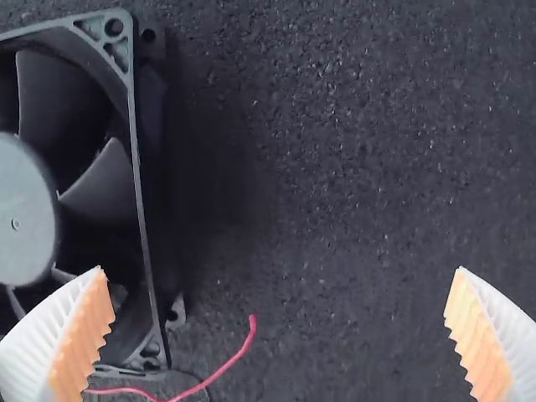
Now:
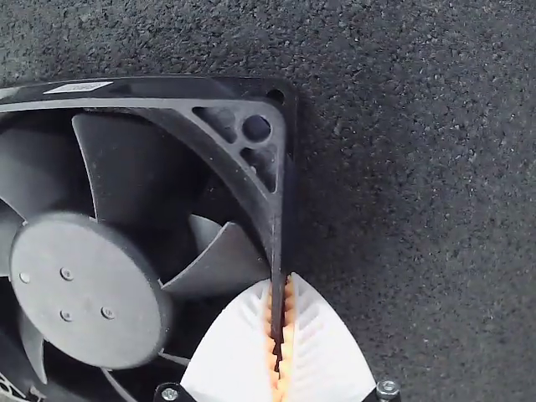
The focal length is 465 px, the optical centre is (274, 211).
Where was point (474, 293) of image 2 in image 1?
[360, 221]
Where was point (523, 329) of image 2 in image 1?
[426, 261]
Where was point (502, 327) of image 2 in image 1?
[401, 259]
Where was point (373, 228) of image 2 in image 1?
[250, 162]
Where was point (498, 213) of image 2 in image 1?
[368, 139]
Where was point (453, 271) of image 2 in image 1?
[333, 199]
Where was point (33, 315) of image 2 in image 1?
out of view
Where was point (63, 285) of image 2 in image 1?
out of view
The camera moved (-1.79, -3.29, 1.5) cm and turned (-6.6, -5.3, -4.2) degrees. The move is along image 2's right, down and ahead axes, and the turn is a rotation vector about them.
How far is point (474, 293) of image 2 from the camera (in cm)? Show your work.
Match in image 1: (360, 221)
Lens distortion: too large to triangulate
Depth ~ 11.6 cm
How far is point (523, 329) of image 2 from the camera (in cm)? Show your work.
Match in image 1: (426, 261)
Lens distortion: too large to triangulate
Depth ~ 11.9 cm
